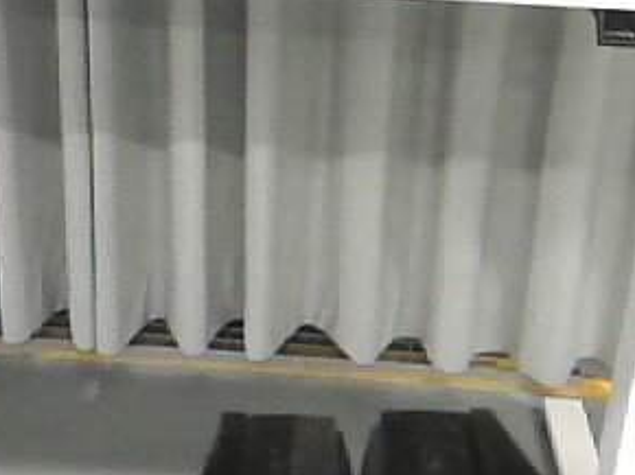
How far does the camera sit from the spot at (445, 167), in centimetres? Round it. about 164 centimeters
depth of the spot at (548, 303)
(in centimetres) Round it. about 173 centimeters
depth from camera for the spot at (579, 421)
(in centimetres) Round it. about 170 centimeters
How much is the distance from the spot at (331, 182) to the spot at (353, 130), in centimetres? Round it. about 11 centimeters
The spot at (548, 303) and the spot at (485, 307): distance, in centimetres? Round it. about 11 centimeters
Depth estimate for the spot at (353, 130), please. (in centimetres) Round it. about 162 centimeters
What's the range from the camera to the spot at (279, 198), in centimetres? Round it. about 168 centimeters
